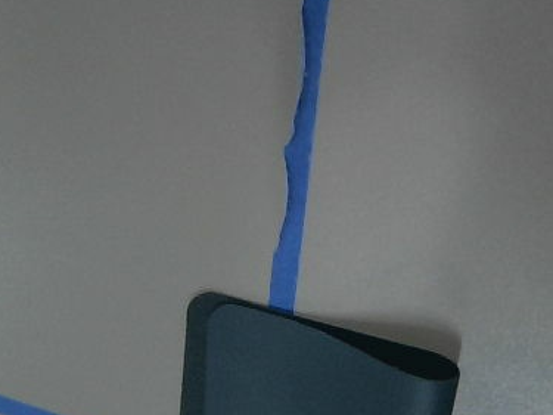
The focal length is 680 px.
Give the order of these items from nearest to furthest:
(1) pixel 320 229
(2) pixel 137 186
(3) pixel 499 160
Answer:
(3) pixel 499 160 < (1) pixel 320 229 < (2) pixel 137 186

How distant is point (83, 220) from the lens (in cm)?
27.1

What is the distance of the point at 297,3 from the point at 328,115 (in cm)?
3.7

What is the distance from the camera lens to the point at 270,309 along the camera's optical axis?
24.9 cm

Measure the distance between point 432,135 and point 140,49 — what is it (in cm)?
10.6

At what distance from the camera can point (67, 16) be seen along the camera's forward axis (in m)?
0.25

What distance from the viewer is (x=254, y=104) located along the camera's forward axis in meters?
0.23

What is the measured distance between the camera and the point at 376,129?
217 millimetres

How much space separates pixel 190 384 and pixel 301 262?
70 mm

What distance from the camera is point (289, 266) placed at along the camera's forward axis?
242mm

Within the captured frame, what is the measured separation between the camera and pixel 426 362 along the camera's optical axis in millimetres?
227

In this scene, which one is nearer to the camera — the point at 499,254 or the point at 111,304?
the point at 499,254

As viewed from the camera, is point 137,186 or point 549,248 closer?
point 549,248

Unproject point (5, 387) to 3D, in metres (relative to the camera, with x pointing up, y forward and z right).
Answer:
(-0.080, 0.311, -0.121)

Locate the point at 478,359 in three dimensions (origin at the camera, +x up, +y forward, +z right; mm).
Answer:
(-51, 224, 68)

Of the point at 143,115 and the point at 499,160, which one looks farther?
the point at 143,115

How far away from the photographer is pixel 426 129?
8.31 inches

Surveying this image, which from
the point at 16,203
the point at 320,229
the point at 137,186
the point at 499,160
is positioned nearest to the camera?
the point at 499,160

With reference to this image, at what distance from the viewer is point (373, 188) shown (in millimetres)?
223

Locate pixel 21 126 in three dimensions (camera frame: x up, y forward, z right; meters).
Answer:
(0.031, 0.271, -0.098)

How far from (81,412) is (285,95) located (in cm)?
16.8

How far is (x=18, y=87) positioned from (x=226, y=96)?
8.7 cm

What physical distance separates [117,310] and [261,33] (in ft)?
0.41
